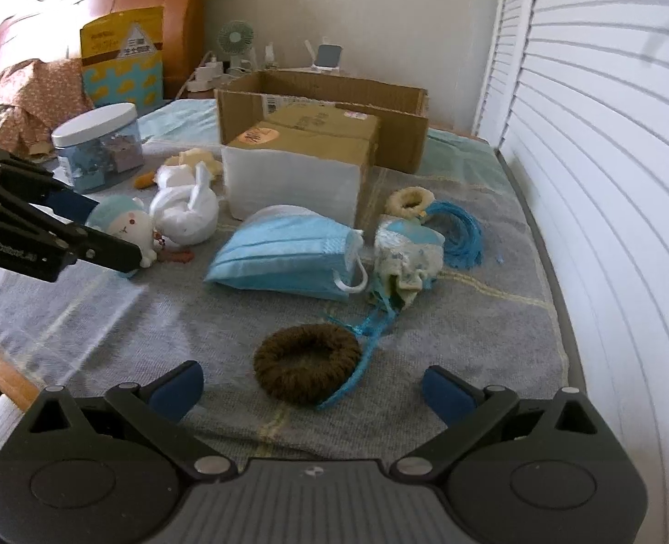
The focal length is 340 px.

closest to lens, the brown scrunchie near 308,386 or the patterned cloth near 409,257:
the brown scrunchie
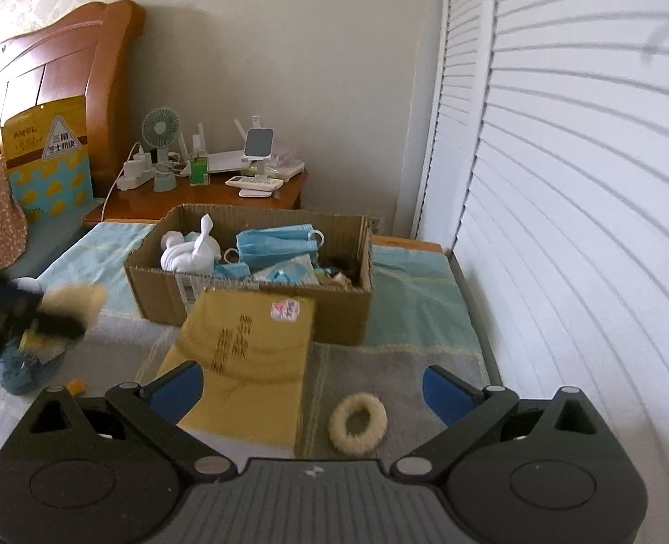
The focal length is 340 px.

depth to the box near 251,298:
257 millimetres
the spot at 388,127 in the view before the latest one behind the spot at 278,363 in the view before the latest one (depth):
163 millimetres
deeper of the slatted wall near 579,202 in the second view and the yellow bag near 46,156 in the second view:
the yellow bag
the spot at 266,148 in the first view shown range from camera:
213 millimetres
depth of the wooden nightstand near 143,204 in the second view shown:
700 millimetres
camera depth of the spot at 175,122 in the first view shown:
439 millimetres
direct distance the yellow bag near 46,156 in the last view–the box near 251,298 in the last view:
817 millimetres
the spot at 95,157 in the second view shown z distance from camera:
741 millimetres
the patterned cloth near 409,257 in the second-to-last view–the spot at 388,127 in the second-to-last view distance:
178 millimetres
